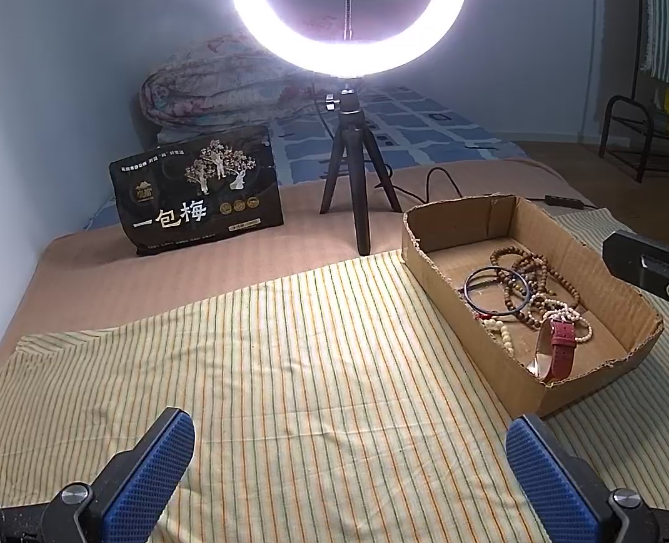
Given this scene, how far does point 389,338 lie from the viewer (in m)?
0.36

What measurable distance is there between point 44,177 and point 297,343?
63.0 centimetres

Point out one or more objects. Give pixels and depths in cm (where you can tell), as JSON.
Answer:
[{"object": "dark bangle", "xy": [496, 290]}, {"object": "black snack bag", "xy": [199, 193], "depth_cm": 51.3}, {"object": "black tripod", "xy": [358, 187], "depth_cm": 47.4}, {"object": "shallow cardboard box", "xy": [559, 235], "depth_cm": 38.9}, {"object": "red-strapped watch", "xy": [558, 352], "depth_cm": 25.1}, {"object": "striped cloth", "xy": [283, 380], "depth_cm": 32.9}]

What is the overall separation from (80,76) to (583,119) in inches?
94.01

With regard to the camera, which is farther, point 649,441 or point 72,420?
point 72,420

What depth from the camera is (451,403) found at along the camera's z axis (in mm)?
291

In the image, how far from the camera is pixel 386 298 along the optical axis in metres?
0.41

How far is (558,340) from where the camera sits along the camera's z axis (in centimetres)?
25.3

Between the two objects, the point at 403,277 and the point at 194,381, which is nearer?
the point at 194,381

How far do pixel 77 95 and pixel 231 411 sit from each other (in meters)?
0.85

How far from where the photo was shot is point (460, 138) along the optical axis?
901 mm

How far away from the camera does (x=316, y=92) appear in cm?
114.7

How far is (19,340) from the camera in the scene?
39.1 centimetres

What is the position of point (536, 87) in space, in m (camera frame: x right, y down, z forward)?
(1.063, -1.016, 1.703)

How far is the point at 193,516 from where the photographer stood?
0.755ft

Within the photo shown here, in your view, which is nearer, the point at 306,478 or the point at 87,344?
the point at 306,478

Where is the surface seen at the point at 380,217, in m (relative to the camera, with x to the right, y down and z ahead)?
(0.067, -0.080, 0.561)

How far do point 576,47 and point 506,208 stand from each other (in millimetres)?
1956
